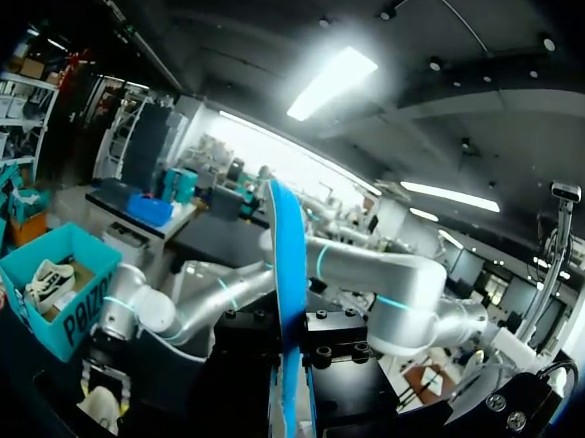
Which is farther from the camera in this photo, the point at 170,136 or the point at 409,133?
the point at 409,133

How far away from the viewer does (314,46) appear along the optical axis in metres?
2.080

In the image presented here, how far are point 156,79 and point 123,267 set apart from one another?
5545mm

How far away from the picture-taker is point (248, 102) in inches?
182.74

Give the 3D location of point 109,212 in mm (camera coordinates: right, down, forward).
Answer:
(-1254, -40, 1046)

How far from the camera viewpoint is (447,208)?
4.255 meters

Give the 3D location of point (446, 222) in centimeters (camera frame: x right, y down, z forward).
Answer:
(430.2, 11.1, 477.5)

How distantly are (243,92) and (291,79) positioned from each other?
1908 millimetres

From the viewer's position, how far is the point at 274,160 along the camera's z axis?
4991mm

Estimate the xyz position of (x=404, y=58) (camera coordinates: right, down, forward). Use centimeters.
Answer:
(121.1, -171.3, 153.4)

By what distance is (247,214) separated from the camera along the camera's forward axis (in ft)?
9.224

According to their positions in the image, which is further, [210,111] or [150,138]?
[210,111]

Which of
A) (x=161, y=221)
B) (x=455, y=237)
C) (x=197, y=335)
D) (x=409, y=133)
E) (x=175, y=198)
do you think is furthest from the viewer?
(x=455, y=237)

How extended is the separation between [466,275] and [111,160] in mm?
8374

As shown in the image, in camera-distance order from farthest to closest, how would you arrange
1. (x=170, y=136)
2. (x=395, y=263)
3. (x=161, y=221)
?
1. (x=170, y=136)
2. (x=161, y=221)
3. (x=395, y=263)

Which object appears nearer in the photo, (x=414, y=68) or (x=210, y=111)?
(x=414, y=68)

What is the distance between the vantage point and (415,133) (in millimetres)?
2560

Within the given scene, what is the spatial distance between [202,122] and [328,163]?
3.390 metres

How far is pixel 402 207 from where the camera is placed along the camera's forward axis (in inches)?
191.70

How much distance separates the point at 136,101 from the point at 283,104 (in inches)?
128.62

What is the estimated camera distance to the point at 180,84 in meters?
3.780

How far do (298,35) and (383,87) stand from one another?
1.316m

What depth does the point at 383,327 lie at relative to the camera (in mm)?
300
